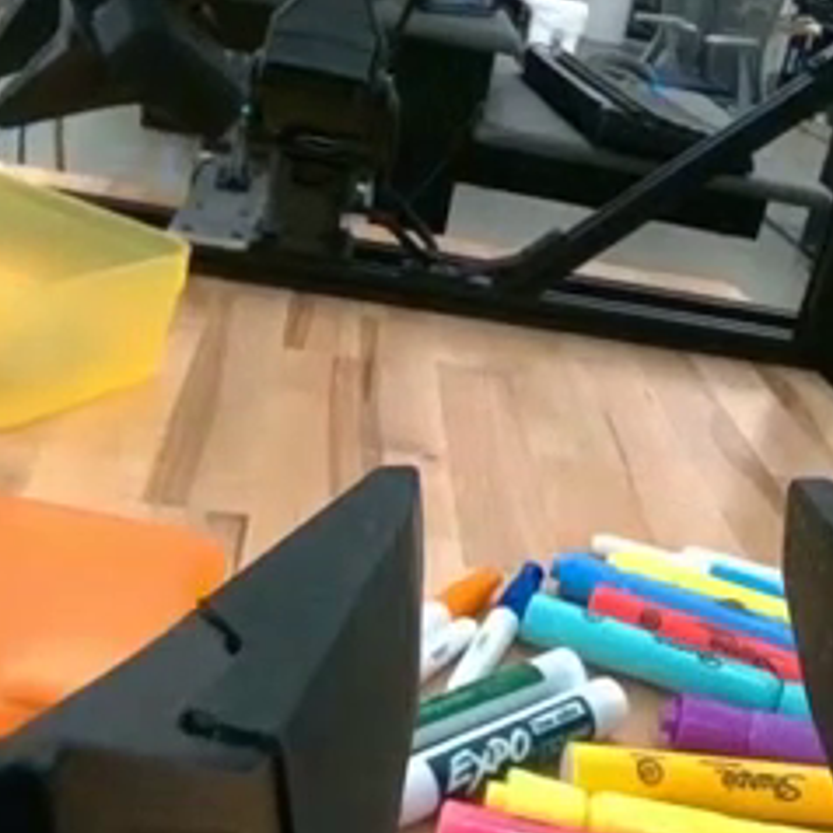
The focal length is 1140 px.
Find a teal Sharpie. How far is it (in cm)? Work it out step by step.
Pixel: (617, 645)
Opposite edges: (527, 616), (778, 703)
Size in the image = √((778 - 527)² + (703 - 616)²) = 266 px
Actual size ≈ 9.3 cm
Depth = focal length × actual size / size in the image = 1140 × 9.3 / 266 = 39.9 cm
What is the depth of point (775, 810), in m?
0.342
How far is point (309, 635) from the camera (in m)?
0.071
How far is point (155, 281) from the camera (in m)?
0.528
